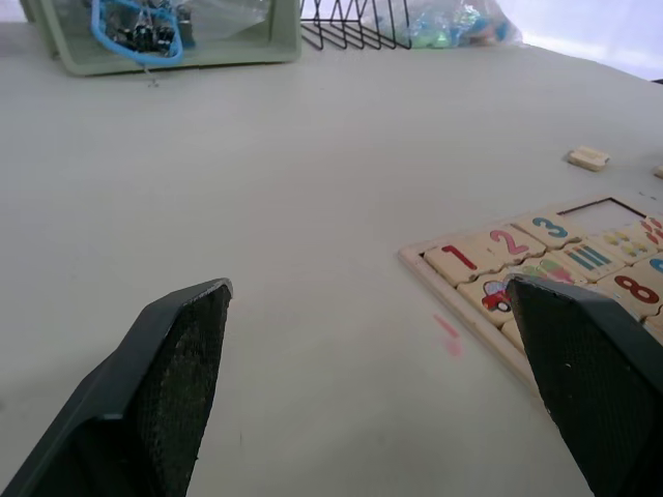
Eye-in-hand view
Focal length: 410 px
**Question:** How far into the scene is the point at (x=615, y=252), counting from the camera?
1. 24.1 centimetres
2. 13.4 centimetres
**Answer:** 1. 24.1 centimetres

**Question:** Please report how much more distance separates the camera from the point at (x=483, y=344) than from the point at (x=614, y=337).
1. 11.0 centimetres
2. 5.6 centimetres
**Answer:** 1. 11.0 centimetres

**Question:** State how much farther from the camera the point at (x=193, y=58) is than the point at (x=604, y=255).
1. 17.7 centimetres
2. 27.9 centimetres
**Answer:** 1. 17.7 centimetres

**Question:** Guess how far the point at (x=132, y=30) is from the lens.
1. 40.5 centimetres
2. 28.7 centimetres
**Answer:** 1. 40.5 centimetres

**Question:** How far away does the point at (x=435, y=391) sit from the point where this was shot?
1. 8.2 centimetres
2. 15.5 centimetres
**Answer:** 2. 15.5 centimetres

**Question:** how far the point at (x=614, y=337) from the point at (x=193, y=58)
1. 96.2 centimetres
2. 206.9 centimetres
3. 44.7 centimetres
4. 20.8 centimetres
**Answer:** 3. 44.7 centimetres

